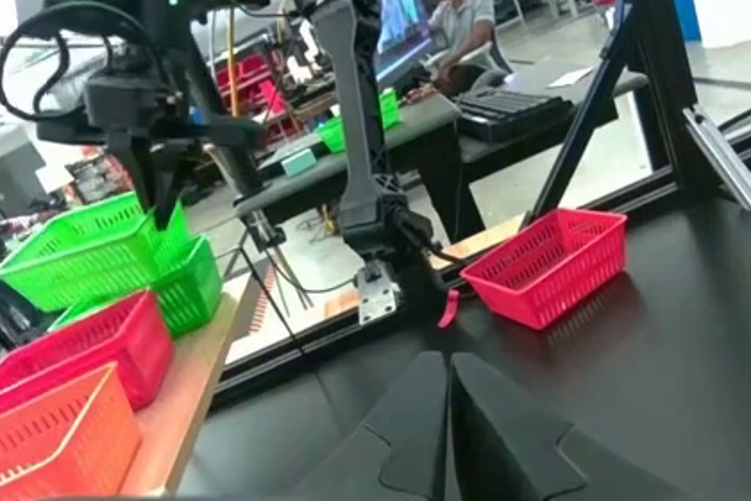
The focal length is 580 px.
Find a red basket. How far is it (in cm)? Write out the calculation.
Pixel: (526, 294)
Edges: (490, 307), (624, 218)
Apparent size = √((624 − 490)² + (307 − 218)²) = 161 px
Physical size ≈ 16.5 cm
Distance from the camera = focal length × physical size / apparent size = 580 × 16.5 / 161 = 59.4 cm
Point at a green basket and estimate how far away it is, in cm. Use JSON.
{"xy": [97, 253], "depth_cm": 51.0}
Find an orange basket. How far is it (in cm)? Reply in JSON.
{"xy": [74, 467], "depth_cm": 32.2}
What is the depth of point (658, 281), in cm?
56.9
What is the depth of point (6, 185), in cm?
429.7
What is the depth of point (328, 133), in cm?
112.4
